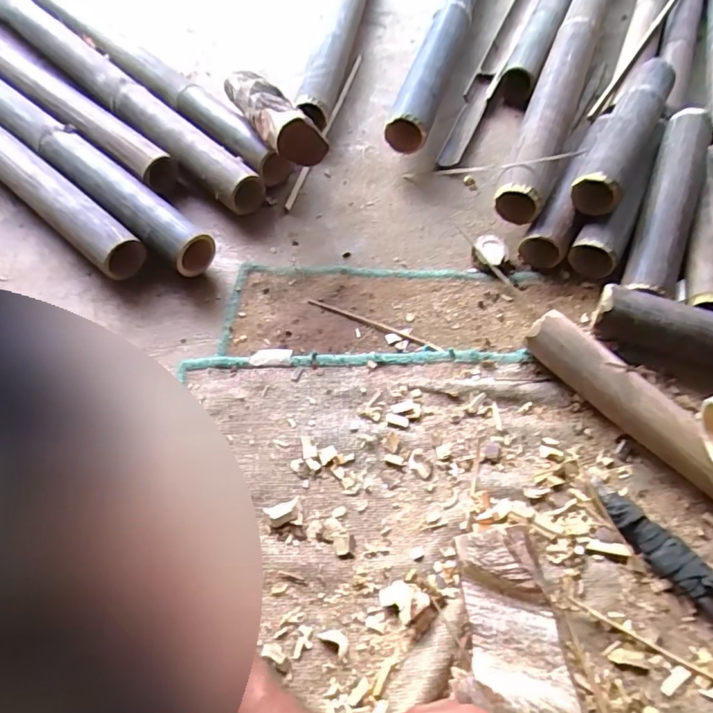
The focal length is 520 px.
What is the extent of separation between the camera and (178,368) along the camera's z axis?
0.603 meters

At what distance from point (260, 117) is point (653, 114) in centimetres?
50.1

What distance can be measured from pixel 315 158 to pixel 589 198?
336mm

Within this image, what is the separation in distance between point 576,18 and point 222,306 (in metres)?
0.732

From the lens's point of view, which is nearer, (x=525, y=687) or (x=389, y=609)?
(x=525, y=687)

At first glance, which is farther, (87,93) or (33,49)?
(33,49)

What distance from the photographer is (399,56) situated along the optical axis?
88.2cm

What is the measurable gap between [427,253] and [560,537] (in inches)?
14.61

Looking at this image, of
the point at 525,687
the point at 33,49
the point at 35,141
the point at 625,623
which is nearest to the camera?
the point at 525,687

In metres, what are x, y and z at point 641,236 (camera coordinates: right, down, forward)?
(0.335, -0.142, 0.606)

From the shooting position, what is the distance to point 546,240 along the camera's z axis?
61.5cm

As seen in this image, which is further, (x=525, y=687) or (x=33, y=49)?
(x=33, y=49)

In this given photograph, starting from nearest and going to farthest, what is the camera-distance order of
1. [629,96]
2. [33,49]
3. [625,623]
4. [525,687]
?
1. [525,687]
2. [625,623]
3. [629,96]
4. [33,49]

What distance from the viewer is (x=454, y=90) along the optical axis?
816 mm

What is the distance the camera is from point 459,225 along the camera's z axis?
2.297 feet

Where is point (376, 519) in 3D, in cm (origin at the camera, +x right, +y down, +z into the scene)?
(1.9, 16.1, 51.7)

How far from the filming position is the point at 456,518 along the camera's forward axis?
511mm

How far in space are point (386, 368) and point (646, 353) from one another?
29.4 cm

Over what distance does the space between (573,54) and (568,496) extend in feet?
2.070

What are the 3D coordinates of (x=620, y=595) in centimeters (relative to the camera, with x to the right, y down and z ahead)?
(23.7, 21.4, 47.6)

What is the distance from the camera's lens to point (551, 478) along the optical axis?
0.525 m

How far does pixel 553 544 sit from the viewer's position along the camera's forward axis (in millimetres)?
495

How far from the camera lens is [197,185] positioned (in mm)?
743
